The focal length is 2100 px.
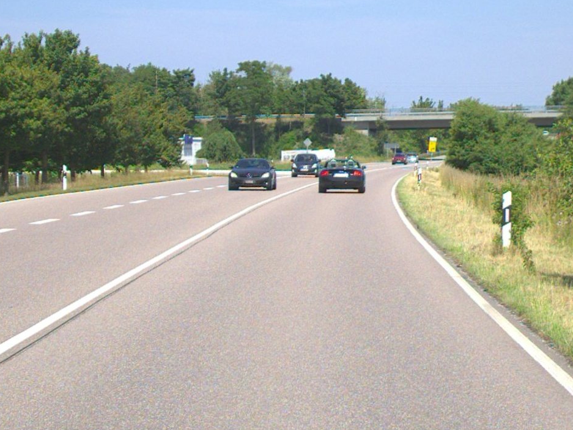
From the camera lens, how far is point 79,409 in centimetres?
1231

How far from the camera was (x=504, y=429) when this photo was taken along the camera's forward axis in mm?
11819

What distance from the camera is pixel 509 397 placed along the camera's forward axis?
1306 cm

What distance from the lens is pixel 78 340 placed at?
16.7m

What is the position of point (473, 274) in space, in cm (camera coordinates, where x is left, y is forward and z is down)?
(-229, 2575, 73)

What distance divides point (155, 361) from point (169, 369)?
20.2 inches

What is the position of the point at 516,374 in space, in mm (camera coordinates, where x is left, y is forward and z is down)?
(-1586, 14461, 1092)

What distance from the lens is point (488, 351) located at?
52.9ft

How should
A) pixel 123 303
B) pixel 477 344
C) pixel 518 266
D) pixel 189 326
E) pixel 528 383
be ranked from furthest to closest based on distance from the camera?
1. pixel 518 266
2. pixel 123 303
3. pixel 189 326
4. pixel 477 344
5. pixel 528 383

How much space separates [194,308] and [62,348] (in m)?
3.92

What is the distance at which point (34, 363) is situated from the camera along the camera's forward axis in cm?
1481

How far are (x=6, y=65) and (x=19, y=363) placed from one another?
61166 mm

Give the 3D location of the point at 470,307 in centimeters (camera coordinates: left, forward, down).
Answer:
(-180, 2051, 90)

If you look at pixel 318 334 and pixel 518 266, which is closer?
pixel 318 334

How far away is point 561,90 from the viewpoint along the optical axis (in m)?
22.6

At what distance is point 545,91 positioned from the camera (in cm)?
2317

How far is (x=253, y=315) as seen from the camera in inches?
753

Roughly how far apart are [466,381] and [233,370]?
1.63 m

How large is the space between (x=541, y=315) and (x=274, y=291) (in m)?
4.26

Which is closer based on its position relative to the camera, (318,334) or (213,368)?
(213,368)

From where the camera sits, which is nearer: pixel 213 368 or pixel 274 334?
pixel 213 368

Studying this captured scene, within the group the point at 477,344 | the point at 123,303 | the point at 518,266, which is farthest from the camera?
the point at 518,266

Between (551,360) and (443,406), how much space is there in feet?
9.88
